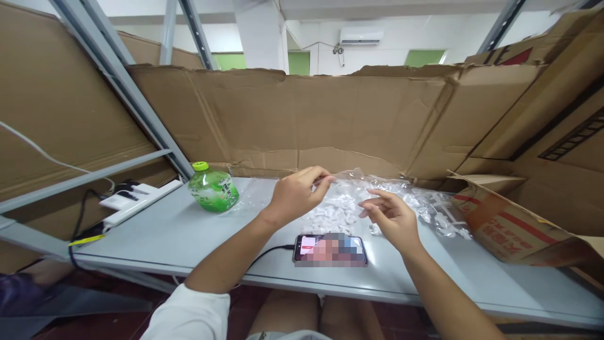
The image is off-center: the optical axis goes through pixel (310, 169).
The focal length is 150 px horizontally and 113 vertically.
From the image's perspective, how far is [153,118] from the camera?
475 mm

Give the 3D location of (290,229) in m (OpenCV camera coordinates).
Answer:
(-0.053, 0.206, 0.387)

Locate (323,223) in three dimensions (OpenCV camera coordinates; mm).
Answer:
(33, 186, 384)

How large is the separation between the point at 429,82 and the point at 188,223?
824mm

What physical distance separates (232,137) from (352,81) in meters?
0.45

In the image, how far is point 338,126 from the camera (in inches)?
18.70

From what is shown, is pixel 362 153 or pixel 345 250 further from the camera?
pixel 362 153

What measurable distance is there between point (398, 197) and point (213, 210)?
0.48 metres

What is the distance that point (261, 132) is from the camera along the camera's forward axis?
527 mm

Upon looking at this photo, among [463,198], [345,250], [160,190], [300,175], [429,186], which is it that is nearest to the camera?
[300,175]

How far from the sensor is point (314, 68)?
2.85 m

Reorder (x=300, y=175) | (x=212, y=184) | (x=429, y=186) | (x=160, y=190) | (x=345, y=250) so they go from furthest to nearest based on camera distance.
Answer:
(x=429, y=186)
(x=160, y=190)
(x=212, y=184)
(x=345, y=250)
(x=300, y=175)

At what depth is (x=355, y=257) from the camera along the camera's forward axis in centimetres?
31.8

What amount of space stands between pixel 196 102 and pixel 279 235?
57.4 cm

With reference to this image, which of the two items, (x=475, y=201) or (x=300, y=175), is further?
(x=475, y=201)

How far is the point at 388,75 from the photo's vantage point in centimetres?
36.7

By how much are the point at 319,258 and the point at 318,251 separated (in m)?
0.02

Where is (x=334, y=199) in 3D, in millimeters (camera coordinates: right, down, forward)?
(74, 127, 469)

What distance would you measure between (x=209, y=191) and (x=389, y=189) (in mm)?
516

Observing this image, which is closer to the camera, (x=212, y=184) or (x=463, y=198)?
(x=212, y=184)

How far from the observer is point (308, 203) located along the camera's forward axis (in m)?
0.21

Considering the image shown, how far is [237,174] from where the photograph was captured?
2.086 ft

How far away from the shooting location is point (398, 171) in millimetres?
548
